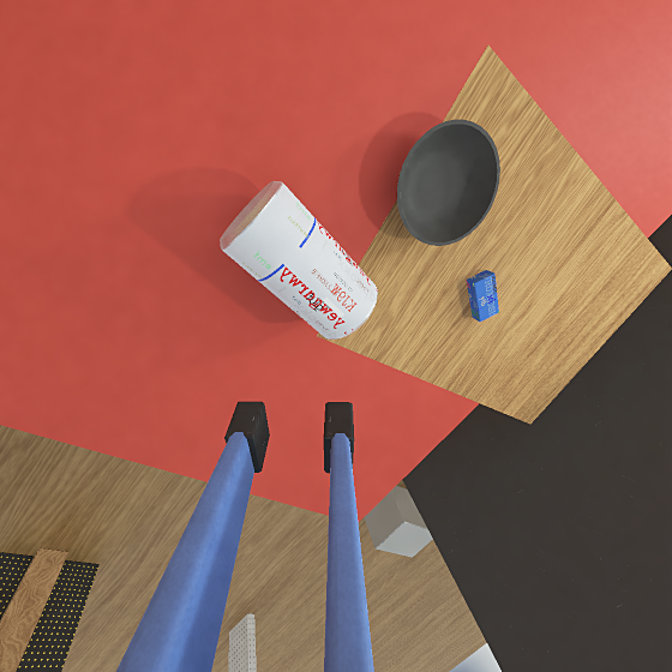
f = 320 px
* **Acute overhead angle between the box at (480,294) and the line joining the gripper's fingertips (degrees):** 68 deg
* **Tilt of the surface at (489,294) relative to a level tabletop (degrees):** 0 deg
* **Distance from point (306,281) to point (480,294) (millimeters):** 210 millimetres
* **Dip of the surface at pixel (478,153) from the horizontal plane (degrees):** 51 deg
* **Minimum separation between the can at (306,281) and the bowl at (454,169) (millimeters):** 53 millimetres
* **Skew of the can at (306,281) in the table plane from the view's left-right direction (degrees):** 48 deg
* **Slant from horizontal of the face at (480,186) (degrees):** 49 deg
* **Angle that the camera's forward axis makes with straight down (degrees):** 31 deg
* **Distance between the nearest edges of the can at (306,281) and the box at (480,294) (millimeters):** 122 millimetres
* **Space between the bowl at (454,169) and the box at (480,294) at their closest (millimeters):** 59 millimetres
